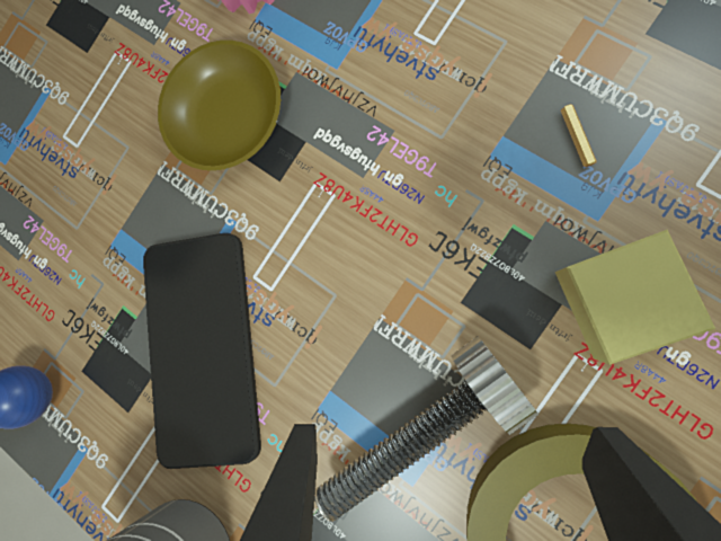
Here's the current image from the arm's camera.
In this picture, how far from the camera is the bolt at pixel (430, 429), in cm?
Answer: 23.8 cm, roughly.
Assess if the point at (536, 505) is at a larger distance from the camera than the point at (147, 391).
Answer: no
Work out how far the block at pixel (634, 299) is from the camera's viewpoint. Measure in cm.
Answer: 22.5 cm from the camera.
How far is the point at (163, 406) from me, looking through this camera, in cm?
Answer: The depth is 29.7 cm.
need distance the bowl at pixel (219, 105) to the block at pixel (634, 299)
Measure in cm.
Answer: Around 27.1 cm, point to point.
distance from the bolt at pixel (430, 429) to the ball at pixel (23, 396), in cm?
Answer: About 25.3 cm, straight-line.
